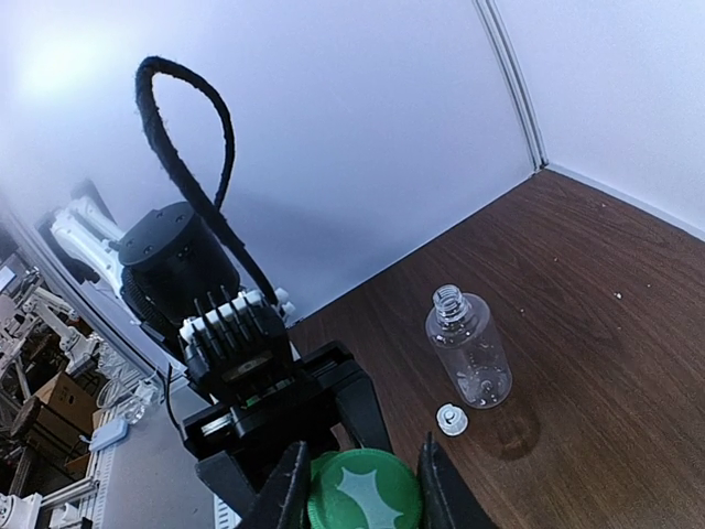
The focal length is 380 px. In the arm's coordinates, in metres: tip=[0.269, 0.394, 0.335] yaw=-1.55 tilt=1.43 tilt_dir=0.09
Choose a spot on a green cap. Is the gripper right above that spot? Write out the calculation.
Green cap: pixel (364, 489)
Going straight down, the gripper lands: below the image
Offset right in the image ~ 0.004 m
Offset up in the image ~ -0.012 m (measured parallel to the ground, though from here the point appears above the landing spot)
Image right, in the arm's axes = (cos(yaw), sin(yaw)) = (cos(-1.55), sin(-1.55)) = (0.021, -1.000)
Image up, in the arm's axes = (-sin(yaw), cos(yaw)) = (1.000, 0.021)
Move = offset right * image right + offset up * image up = 0.004 * (0.021, -1.000) + (-0.012) * (1.000, 0.021) = (-0.012, -0.004) m
New position = tip + move = (0.269, 0.394) + (-0.012, -0.004) = (0.257, 0.390) m
Distance to move = sqrt((-0.012)**2 + (-0.004)**2) = 0.013 m
Lined up (within 0.02 m)? 0.013 < 0.02, so yes
